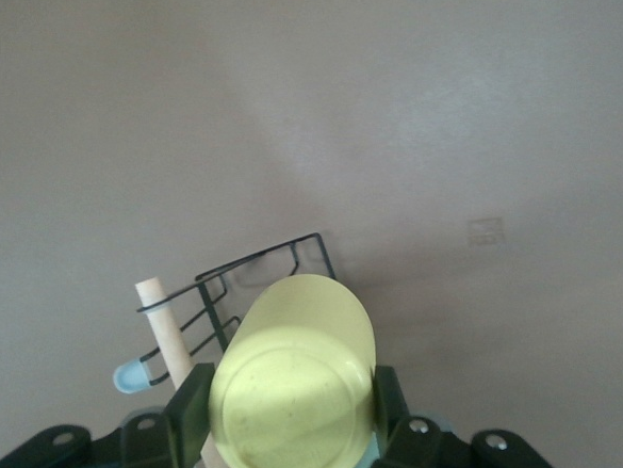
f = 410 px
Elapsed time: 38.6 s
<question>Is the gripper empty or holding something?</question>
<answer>The gripper is holding something between its jaws.</answer>
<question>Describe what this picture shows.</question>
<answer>A dark gripper holds a pale yellow cup near a dark wire rack with light blue tips, against a plain greyish surface.</answer>
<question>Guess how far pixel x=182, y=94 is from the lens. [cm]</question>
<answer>39.4 cm</answer>
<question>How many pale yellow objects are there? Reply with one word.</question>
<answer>One</answer>
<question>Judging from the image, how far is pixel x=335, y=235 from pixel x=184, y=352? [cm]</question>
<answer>18.6 cm</answer>
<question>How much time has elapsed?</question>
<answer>38.6 seconds</answer>
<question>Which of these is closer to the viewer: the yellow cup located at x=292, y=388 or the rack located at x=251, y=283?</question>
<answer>The yellow cup</answer>
